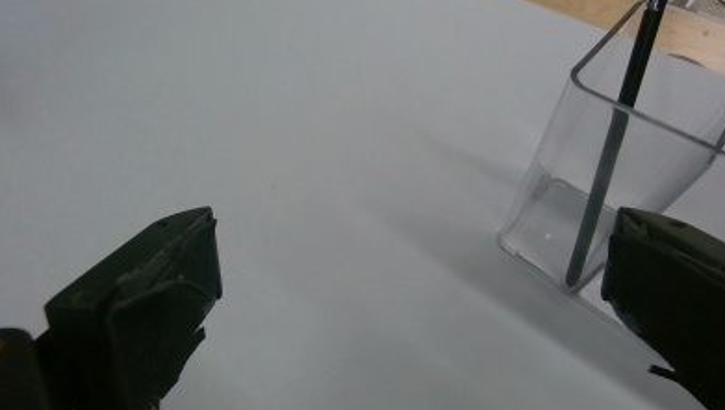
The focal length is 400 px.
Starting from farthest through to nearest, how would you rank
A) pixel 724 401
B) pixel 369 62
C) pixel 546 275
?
pixel 369 62
pixel 546 275
pixel 724 401

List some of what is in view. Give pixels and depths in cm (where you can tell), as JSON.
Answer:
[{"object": "clear box", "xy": [631, 179]}, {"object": "black pencil", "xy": [612, 158], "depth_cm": 12.2}]

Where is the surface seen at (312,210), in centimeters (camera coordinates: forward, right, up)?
(21.9, -2.7, -0.3)

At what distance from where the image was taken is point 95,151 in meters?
0.252

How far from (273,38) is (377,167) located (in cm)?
15.1

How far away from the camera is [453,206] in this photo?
0.215m

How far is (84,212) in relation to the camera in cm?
22.7

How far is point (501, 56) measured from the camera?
283mm

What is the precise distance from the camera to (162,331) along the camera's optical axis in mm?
69

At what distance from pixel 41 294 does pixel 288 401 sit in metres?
0.137

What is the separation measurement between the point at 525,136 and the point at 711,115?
4.68 inches

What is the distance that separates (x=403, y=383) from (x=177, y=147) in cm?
19.0

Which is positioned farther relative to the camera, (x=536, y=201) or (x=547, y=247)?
(x=547, y=247)

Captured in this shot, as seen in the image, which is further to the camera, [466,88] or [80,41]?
[80,41]

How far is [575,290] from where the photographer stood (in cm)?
18.5

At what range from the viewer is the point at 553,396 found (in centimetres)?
16.2

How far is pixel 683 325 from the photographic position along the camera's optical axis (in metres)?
0.070

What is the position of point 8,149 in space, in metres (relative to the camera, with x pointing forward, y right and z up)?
(0.257, -0.222, 0.035)
